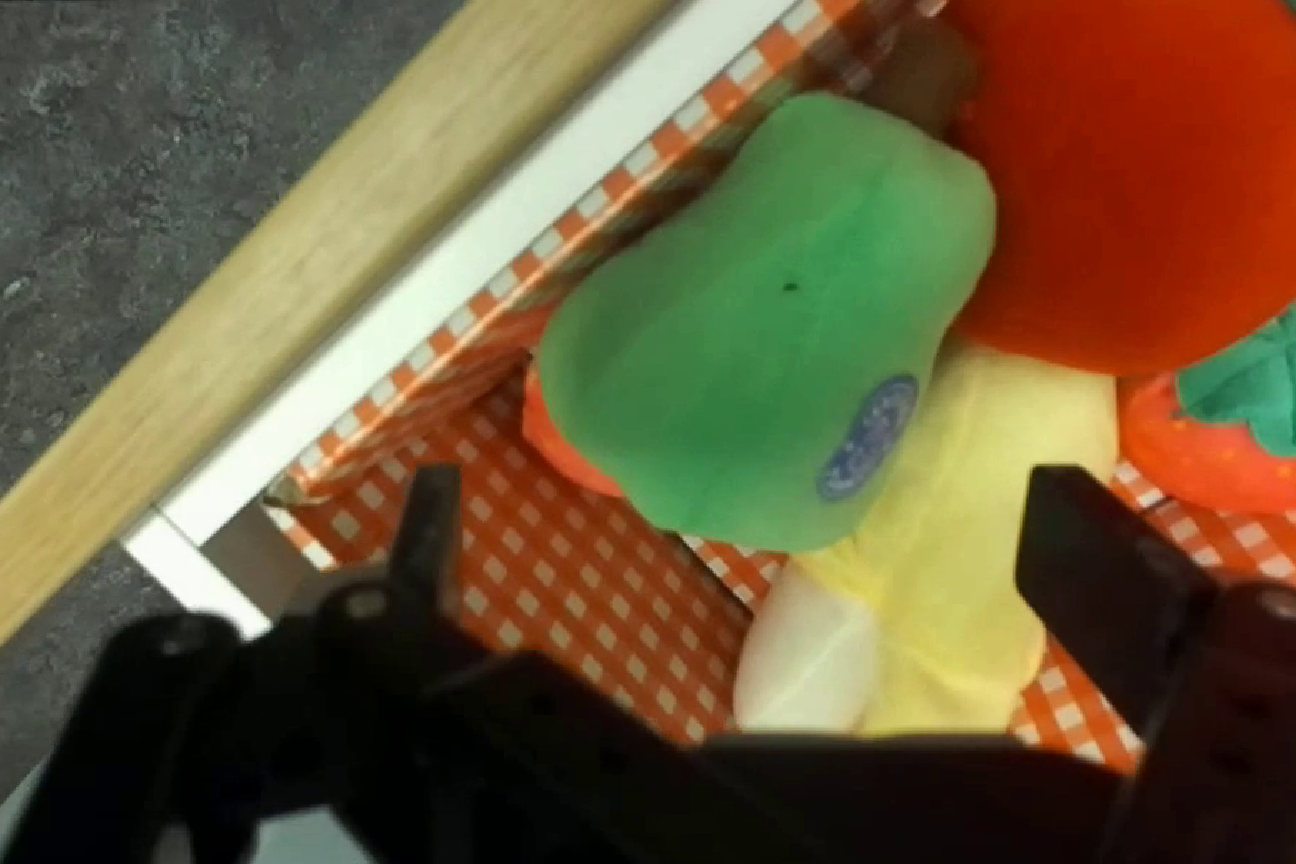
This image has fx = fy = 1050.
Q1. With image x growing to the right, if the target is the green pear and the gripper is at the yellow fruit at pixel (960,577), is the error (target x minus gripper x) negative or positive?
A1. Negative

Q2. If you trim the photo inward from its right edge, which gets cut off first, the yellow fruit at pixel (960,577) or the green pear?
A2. The yellow fruit

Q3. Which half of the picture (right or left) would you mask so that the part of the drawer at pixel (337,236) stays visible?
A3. Right

